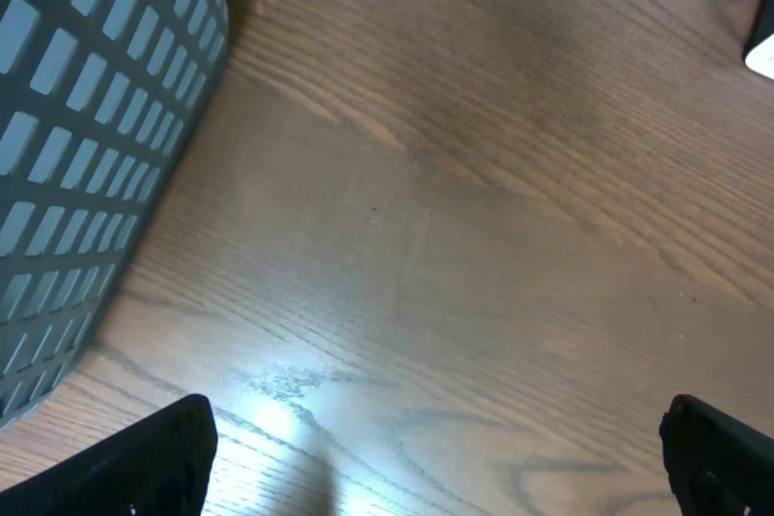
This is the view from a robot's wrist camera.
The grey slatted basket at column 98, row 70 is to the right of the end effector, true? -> no
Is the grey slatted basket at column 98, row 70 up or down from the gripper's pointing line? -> up
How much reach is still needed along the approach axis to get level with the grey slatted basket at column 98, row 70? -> 15.9 cm
